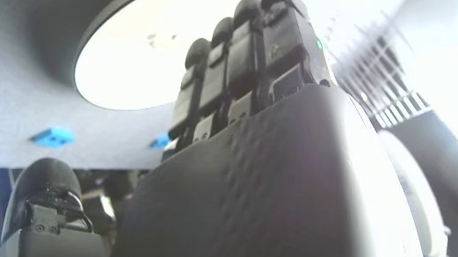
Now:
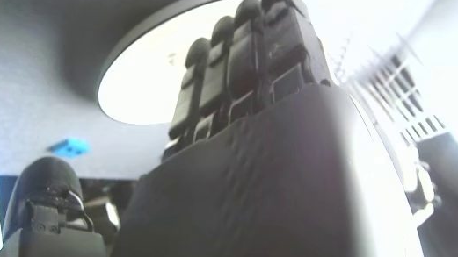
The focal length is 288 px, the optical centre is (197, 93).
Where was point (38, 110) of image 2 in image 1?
[15, 97]
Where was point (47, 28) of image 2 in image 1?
[16, 8]
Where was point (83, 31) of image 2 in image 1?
[54, 11]
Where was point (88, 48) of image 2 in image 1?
[62, 30]
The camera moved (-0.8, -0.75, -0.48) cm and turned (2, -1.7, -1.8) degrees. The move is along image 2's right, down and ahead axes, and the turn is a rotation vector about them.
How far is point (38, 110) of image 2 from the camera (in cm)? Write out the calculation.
Match in image 1: (15, 97)
Lens distortion: small
With the camera's turn undone = (15, 97) rotated by (-2, 1.7, 1.8) degrees = (26, 101)
Shift in x = 26 − 38 = -12 px
Pixels from centre = 26 − 197 = -171 px
Depth = (focal length × move right − pixels from centre × move ahead) / shift = (288 × (-0.8) − (-171) × (-0.48)) / (-12) = (-230.4 − 82.08) / (-12) = -312.48 / (-12) = 26.0 cm
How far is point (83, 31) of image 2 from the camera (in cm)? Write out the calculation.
Match in image 1: (54, 11)
Lens distortion: small
With the camera's turn undone = (54, 11) rotated by (-2, 1.7, 1.8) degrees = (68, 19)
Shift in x = 68 − 83 = -15 px
Pixels from centre = 68 − 197 = -129 px
Depth = (focal length × move right − pixels from centre × move ahead) / shift = (288 × (-0.8) − (-129) × (-0.48)) / (-15) = (-230.4 − 61.92) / (-15) = -292.32 / (-15) = 19.5 cm
